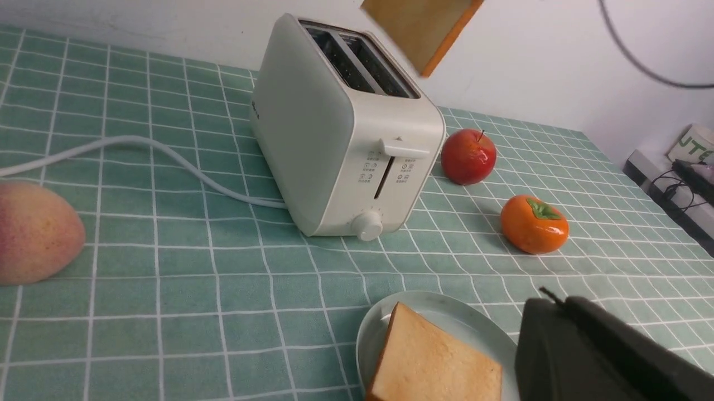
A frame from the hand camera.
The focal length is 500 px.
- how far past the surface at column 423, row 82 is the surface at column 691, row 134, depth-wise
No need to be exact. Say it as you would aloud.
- Three hundred sixty-five millimetres.
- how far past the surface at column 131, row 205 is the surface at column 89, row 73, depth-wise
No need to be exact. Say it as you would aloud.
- One hundred thirty-nine millimetres.
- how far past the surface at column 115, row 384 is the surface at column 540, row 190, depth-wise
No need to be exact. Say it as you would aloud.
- Five hundred twenty-one millimetres.
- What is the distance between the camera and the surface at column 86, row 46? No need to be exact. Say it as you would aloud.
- Six hundred sixty-eight millimetres.
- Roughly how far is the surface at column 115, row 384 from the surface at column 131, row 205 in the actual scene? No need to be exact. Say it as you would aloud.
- One hundred eighty-six millimetres.
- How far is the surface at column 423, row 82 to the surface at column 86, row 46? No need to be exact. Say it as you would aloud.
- Five hundred forty-two millimetres.
